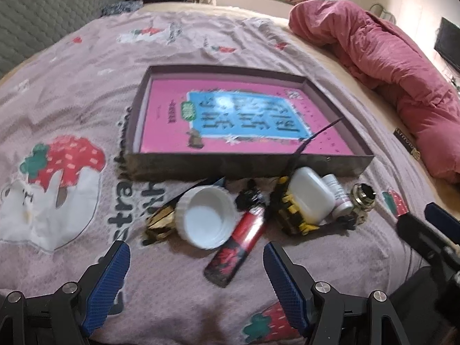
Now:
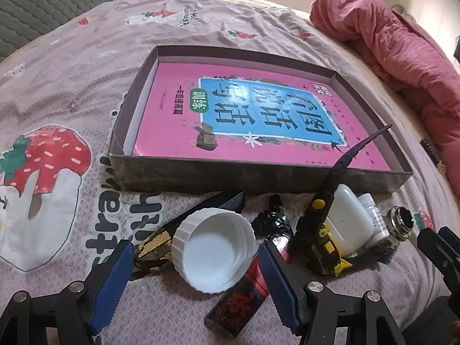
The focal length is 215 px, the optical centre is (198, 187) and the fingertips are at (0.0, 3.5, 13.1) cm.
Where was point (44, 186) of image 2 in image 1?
[68, 180]
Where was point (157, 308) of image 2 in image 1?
[166, 264]
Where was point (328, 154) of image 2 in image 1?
[295, 147]
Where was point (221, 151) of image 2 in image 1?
[207, 149]
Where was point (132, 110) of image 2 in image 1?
[136, 121]
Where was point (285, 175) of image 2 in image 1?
[258, 163]
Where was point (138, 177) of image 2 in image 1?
[146, 170]
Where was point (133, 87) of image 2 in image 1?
[134, 103]
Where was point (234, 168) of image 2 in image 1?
[217, 159]
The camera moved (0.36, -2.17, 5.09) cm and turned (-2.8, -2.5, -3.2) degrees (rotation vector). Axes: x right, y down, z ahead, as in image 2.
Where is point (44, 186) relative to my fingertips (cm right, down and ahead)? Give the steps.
Match in image 1: (68, 180)
Lens distortion: too large to triangulate
Estimated depth ≈ 14.2 cm
Right of the camera ≈ -12.6 cm
Down from the camera ≈ -0.1 cm
From the fingertips = (right, down, depth) - fingertips = (-12.6, -0.1, 14.2) - (0.0, 3.5, 13.1) = (-12.6, -3.6, 1.1) cm
Between the fingers? no
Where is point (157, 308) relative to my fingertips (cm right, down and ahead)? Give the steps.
Match in image 1: (166, 264)
Lens distortion: too large to triangulate
Estimated depth ≈ 11.4 cm
Right of the camera ≈ -2.5 cm
Down from the camera ≈ 7.4 cm
From the fingertips = (right, down, depth) - fingertips = (-2.5, 7.4, 11.4) - (0.0, 3.5, 13.1) = (-2.5, 3.9, -1.7) cm
Between the fingers? no
